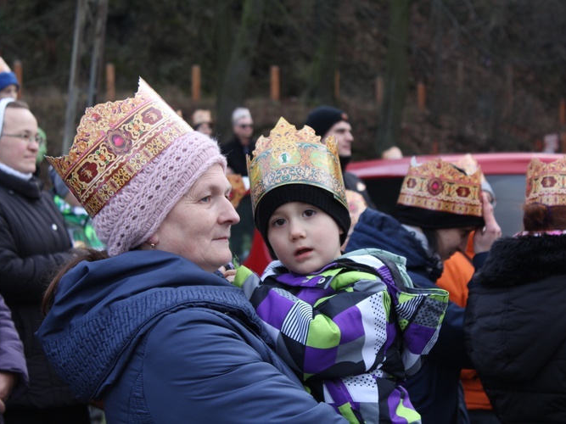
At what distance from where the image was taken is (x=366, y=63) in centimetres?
2927

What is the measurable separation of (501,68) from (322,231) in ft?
99.5

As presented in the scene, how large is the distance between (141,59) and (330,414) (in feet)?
80.5

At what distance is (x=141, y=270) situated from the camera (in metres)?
2.07

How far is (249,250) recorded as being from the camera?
652 centimetres

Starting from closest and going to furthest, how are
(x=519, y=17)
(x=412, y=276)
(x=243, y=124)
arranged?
(x=412, y=276) < (x=243, y=124) < (x=519, y=17)

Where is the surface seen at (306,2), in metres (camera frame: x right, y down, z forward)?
(0.65, -5.77, 22.23)

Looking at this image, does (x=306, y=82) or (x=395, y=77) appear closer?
(x=395, y=77)

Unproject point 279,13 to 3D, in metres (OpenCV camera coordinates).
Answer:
(-0.11, -6.49, 26.39)

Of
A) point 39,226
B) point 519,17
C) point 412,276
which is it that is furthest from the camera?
point 519,17

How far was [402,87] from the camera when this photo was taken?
20726 millimetres

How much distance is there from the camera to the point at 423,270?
360 cm

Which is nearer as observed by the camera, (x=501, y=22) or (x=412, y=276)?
(x=412, y=276)

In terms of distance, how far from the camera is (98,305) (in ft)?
6.59

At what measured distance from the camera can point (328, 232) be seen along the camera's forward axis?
8.89 feet

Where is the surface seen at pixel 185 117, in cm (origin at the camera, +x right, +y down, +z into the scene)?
(-260, -253, 2160)

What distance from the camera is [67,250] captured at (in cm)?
448

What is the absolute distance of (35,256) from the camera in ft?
13.9

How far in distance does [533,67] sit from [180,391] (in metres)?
33.9

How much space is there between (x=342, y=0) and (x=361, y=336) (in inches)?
993

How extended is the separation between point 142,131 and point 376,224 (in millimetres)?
1638

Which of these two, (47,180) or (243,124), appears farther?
(47,180)

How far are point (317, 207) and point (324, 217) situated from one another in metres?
0.05
